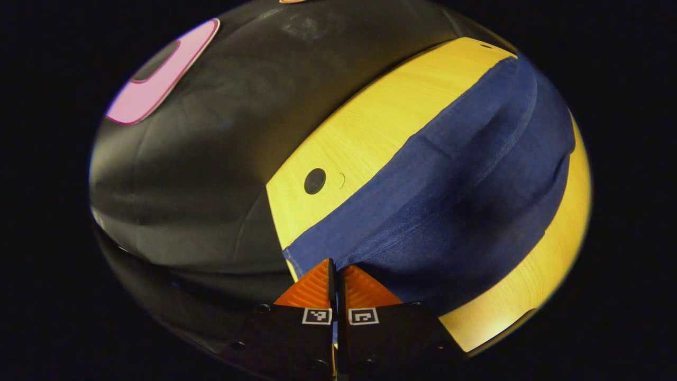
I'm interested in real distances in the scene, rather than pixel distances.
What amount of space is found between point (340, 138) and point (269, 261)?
525 millimetres

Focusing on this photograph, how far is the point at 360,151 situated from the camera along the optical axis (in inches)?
10.47

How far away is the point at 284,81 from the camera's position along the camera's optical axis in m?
0.21

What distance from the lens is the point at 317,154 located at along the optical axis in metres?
0.33

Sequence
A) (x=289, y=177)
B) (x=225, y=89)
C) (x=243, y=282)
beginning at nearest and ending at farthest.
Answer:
(x=225, y=89)
(x=289, y=177)
(x=243, y=282)

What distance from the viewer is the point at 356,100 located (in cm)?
31.2

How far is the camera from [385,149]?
241 mm

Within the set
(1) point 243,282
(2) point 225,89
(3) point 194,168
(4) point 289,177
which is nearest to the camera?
(2) point 225,89

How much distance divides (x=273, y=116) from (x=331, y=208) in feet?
0.70

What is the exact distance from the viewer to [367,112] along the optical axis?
28.4cm

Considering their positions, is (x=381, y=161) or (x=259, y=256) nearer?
(x=381, y=161)

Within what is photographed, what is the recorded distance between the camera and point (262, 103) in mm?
228

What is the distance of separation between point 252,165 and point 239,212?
165 mm

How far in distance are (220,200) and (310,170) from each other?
0.783 ft

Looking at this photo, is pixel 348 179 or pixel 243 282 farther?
pixel 243 282

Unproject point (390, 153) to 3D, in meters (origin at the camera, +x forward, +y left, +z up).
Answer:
(0.233, -0.077, 0.067)

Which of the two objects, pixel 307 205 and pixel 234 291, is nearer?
pixel 307 205

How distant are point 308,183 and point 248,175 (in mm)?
146

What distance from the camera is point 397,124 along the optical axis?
0.790 feet

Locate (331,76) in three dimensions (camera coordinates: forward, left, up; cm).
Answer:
(24.2, 1.2, 24.4)

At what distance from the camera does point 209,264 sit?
14.80 inches

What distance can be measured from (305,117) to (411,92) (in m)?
0.21

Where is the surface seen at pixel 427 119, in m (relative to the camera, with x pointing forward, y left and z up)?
(0.211, -0.138, 0.128)
